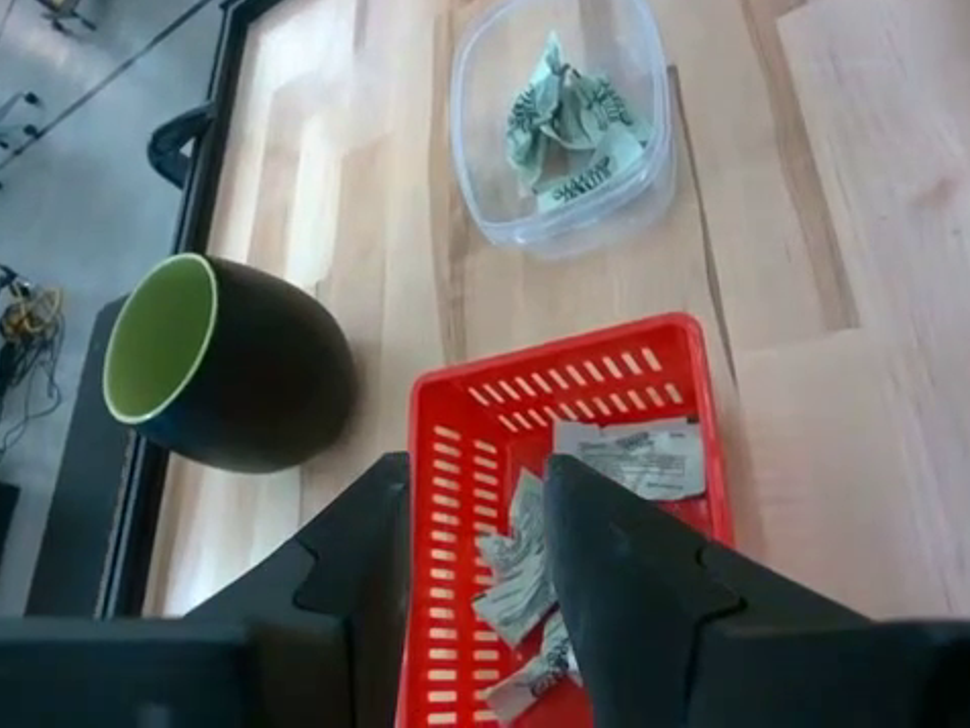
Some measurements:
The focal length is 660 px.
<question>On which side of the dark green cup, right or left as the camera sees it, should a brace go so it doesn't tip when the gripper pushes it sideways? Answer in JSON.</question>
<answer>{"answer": "left"}</answer>
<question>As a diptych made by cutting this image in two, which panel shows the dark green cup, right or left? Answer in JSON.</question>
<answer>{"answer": "left"}</answer>
